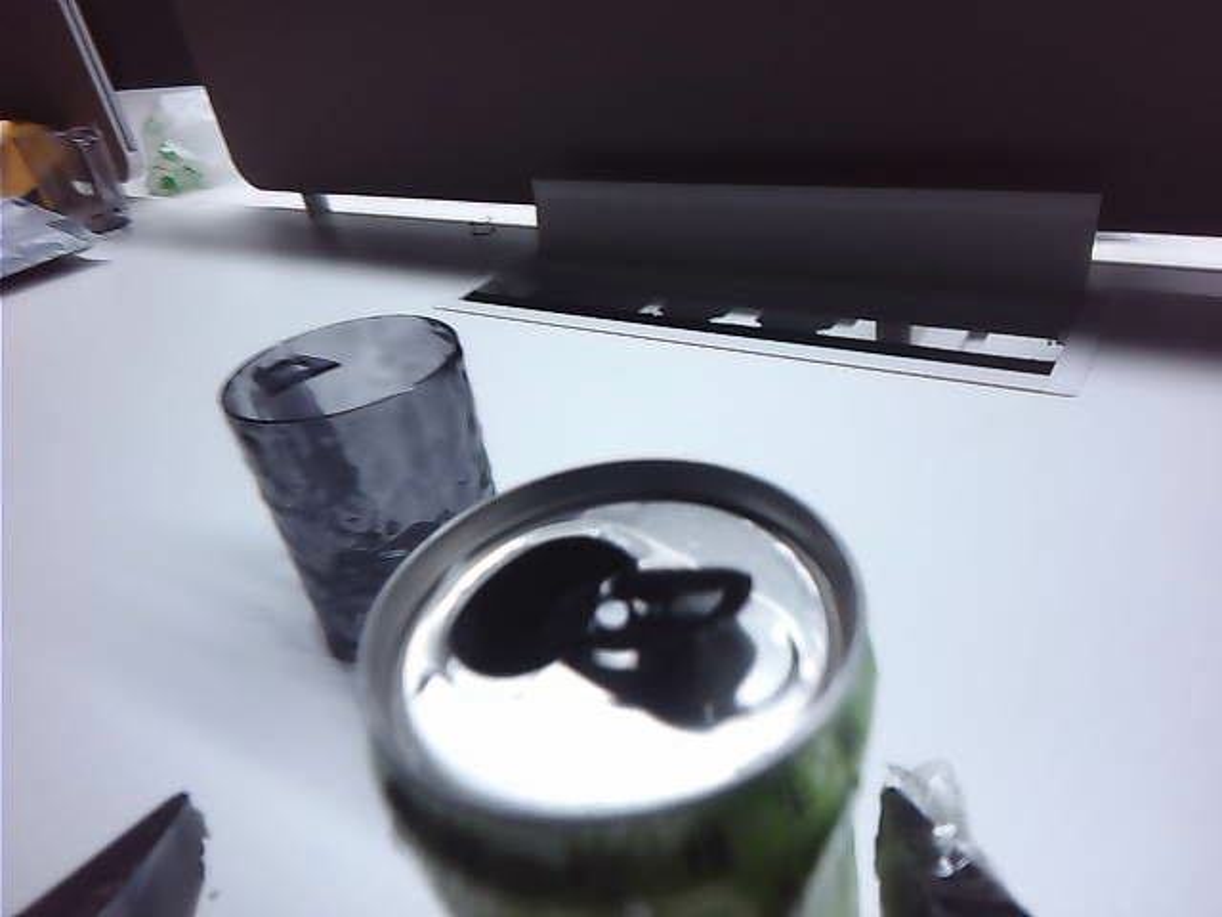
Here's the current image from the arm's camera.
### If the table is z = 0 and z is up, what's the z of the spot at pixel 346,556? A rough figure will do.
2 inches

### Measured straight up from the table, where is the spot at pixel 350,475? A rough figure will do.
3 inches

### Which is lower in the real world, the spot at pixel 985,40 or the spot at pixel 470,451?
the spot at pixel 470,451

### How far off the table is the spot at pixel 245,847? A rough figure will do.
0 inches

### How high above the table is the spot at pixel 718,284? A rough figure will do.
0 inches

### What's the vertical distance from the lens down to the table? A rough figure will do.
8 inches

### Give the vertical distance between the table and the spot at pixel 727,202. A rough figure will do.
2 inches

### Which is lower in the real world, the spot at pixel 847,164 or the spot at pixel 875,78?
the spot at pixel 847,164

